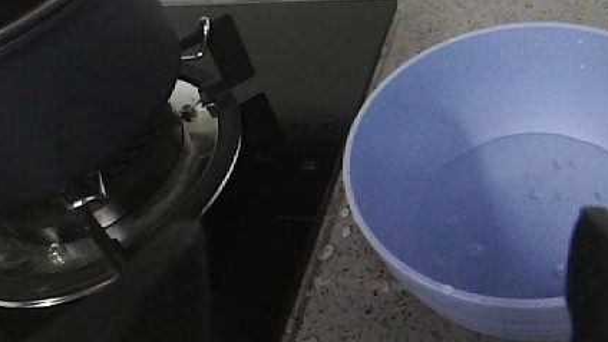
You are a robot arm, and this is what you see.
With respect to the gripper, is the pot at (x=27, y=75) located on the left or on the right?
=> Left, that's it.
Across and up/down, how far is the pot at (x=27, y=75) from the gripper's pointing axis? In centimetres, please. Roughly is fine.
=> The gripper should go 14 centimetres left and 3 centimetres down.
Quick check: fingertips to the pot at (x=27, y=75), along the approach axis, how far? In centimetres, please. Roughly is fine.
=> 17 centimetres in the pointing direction.
